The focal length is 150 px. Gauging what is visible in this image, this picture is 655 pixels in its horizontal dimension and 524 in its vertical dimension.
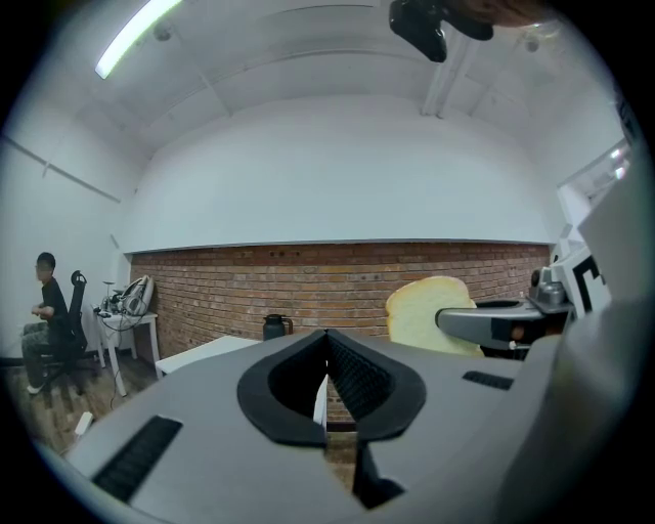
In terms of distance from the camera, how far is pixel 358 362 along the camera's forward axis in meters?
0.072

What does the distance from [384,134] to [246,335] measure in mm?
1839

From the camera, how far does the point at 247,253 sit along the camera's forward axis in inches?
42.78

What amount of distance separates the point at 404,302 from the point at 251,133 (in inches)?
67.59

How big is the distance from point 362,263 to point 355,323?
397 millimetres

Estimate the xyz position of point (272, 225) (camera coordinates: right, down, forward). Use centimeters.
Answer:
(-34.5, -21.6, 94.4)

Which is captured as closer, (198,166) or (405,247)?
(405,247)

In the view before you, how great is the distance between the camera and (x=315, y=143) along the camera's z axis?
39.49 inches

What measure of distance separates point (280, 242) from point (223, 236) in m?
0.451

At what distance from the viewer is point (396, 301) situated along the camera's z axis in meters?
0.179

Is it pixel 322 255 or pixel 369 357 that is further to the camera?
pixel 322 255

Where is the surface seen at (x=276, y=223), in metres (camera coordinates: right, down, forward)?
(-0.318, -0.229, 0.943)

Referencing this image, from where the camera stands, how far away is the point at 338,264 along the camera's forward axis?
1.016 m

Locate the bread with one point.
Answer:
[429,313]

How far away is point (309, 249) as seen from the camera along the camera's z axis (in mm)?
1049

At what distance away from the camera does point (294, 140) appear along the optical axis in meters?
1.029

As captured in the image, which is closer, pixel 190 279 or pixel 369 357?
pixel 369 357

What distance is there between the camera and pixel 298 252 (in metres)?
1.053
